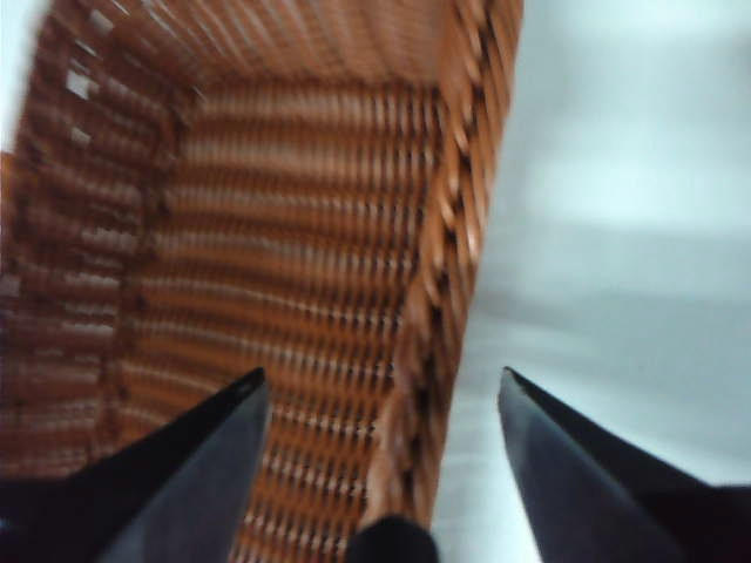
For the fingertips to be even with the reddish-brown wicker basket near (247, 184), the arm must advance 5 inches.
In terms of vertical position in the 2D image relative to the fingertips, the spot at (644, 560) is further down.
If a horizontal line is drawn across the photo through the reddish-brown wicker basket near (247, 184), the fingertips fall below it.
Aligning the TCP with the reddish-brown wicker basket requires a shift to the left.
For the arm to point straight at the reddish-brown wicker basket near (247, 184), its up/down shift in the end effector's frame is 1 inch up.
